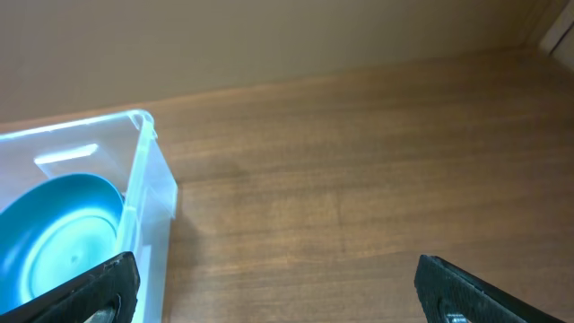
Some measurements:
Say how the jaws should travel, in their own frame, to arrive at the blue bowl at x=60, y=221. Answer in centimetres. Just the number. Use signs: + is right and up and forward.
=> (-30.9, -16.8, 25.1)
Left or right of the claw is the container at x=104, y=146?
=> left
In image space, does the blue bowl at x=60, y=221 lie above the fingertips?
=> Yes.
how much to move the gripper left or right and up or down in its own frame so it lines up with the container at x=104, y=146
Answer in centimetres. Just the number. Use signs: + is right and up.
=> (-25.3, -7.8)
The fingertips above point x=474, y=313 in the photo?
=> Yes.
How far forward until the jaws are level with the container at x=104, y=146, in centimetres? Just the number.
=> 30.0
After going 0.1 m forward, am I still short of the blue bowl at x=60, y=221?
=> Yes.
